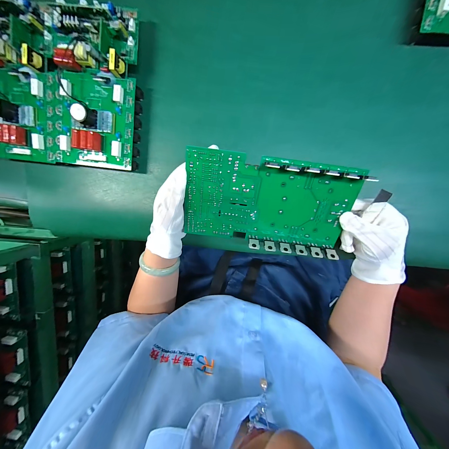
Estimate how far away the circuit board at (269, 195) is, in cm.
25.4
